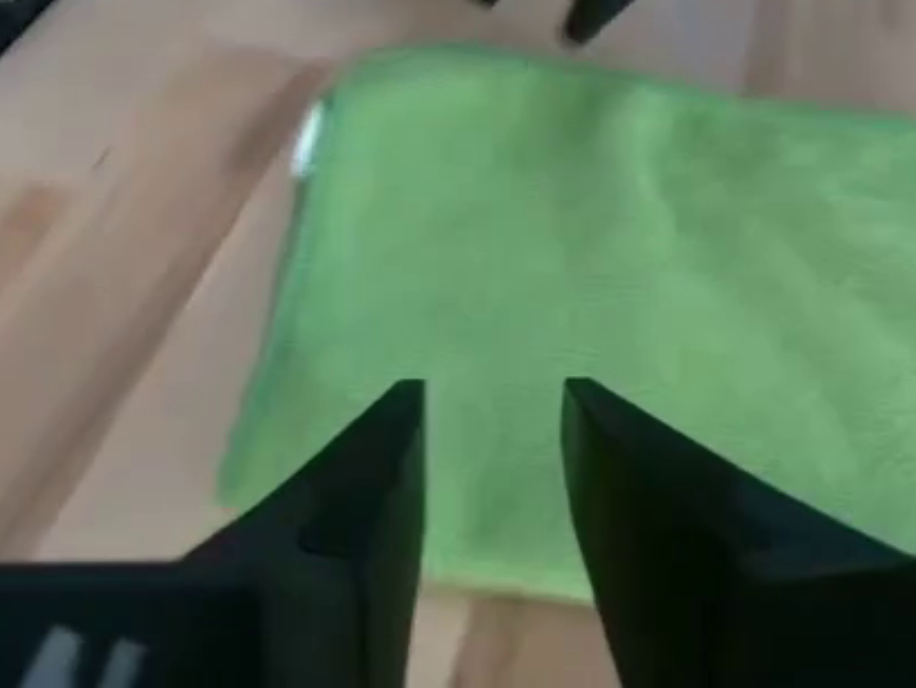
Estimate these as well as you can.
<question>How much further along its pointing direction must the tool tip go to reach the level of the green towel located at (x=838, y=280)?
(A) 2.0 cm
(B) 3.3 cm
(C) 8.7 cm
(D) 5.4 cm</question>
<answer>(C)</answer>
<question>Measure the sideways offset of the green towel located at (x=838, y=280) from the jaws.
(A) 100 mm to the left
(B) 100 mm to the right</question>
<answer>(B)</answer>
